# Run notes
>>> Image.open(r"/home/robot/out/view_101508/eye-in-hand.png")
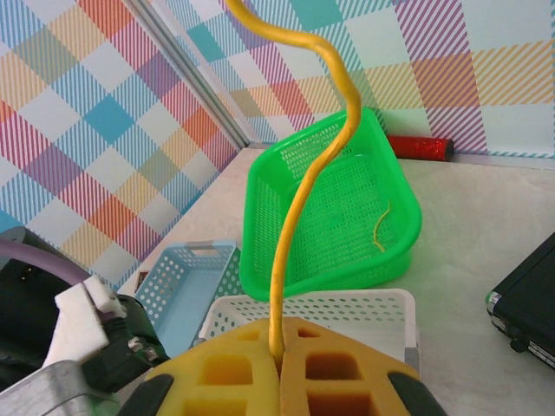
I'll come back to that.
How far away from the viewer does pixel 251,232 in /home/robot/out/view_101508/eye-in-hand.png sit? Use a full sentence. The range from the camera to pixel 251,232 in /home/robot/out/view_101508/eye-in-hand.png is 0.565 m.
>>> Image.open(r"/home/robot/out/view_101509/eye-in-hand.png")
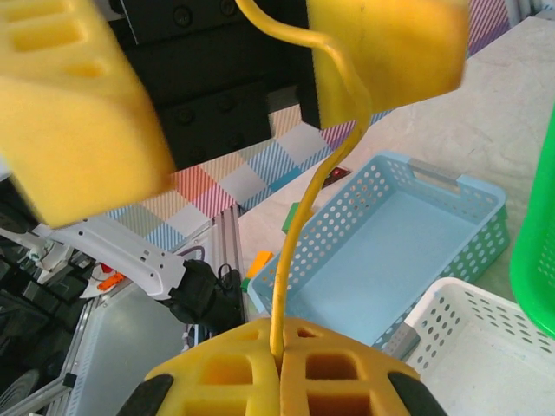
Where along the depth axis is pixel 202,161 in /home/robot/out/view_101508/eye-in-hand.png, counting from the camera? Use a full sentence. Measured from the camera, pixel 202,161 in /home/robot/out/view_101508/eye-in-hand.png is 1.016 m away.
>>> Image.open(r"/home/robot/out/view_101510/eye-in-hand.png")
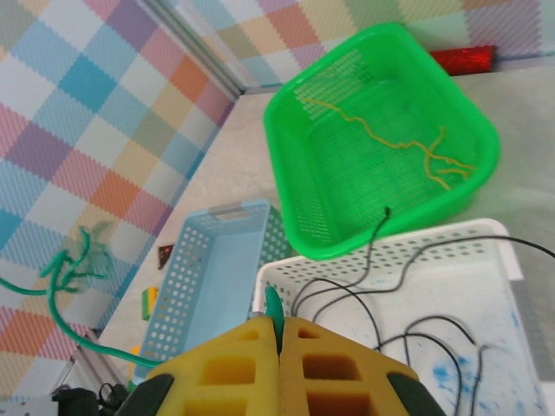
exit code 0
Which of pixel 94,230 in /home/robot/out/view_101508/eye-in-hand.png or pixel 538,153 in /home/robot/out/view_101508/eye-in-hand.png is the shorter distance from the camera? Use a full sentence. Of pixel 94,230 in /home/robot/out/view_101508/eye-in-hand.png and pixel 538,153 in /home/robot/out/view_101508/eye-in-hand.png, the lower depth value goes to pixel 538,153 in /home/robot/out/view_101508/eye-in-hand.png.
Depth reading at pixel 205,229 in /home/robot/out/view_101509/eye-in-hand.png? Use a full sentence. The distance from the camera to pixel 205,229 in /home/robot/out/view_101509/eye-in-hand.png is 0.863 m.
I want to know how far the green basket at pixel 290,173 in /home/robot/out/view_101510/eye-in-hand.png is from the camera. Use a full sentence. The camera depth at the green basket at pixel 290,173 in /home/robot/out/view_101510/eye-in-hand.png is 0.539 m.
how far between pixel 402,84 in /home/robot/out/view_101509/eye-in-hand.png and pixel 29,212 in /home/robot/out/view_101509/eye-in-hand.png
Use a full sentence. In the real scene, pixel 402,84 in /home/robot/out/view_101509/eye-in-hand.png and pixel 29,212 in /home/robot/out/view_101509/eye-in-hand.png are separated by 0.440 m, point to point.
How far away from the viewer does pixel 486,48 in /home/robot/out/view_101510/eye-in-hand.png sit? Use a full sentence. Pixel 486,48 in /home/robot/out/view_101510/eye-in-hand.png sits 0.507 m from the camera.
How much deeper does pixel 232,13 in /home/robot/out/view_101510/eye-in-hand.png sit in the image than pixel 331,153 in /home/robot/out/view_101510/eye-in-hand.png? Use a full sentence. With pixel 331,153 in /home/robot/out/view_101510/eye-in-hand.png set to zero depth, pixel 232,13 in /home/robot/out/view_101510/eye-in-hand.png sits at 0.108 m.
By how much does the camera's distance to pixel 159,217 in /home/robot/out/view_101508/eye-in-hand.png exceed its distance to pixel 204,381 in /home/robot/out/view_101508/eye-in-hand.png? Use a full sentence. Along the depth axis, pixel 159,217 in /home/robot/out/view_101508/eye-in-hand.png lies beyond pixel 204,381 in /home/robot/out/view_101508/eye-in-hand.png by 0.892 m.
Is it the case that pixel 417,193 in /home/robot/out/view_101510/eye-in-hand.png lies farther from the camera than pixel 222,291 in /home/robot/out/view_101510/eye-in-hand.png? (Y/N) N
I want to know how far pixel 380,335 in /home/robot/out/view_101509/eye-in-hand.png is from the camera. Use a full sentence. Looking through the camera, pixel 380,335 in /home/robot/out/view_101509/eye-in-hand.png is about 0.343 m away.
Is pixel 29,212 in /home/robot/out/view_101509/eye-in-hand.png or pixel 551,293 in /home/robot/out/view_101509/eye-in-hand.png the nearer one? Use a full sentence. Looking at pixel 29,212 in /home/robot/out/view_101509/eye-in-hand.png and pixel 551,293 in /home/robot/out/view_101509/eye-in-hand.png, what sits nearer the lens is pixel 551,293 in /home/robot/out/view_101509/eye-in-hand.png.
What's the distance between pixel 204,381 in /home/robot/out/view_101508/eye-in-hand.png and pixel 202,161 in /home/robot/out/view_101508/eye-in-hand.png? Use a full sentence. Taking depth into account, pixel 204,381 in /home/robot/out/view_101508/eye-in-hand.png and pixel 202,161 in /home/robot/out/view_101508/eye-in-hand.png are 0.985 m apart.
